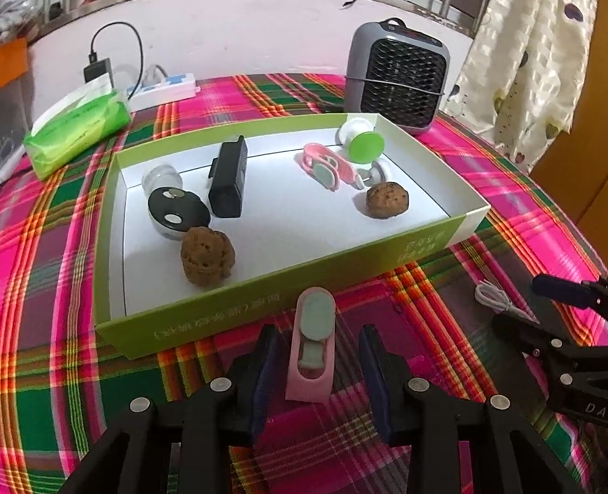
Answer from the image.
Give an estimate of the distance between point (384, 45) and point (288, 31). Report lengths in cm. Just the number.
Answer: 31.8
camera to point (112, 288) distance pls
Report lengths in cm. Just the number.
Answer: 11.2
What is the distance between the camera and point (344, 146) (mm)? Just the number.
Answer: 251
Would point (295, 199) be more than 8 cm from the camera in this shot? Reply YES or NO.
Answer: YES
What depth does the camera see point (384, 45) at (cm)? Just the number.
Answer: 21.8
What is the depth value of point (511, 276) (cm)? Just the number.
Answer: 17.1
